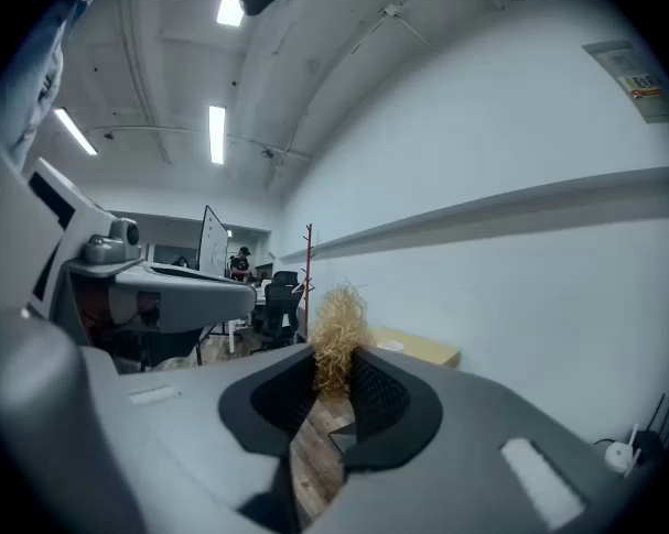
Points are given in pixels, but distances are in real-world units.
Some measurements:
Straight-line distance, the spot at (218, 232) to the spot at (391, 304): 2.02 metres.
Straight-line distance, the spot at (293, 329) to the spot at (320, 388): 1.94 metres.
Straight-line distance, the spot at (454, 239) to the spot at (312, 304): 1.84 metres.
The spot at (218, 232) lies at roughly 1.74 metres from the camera.
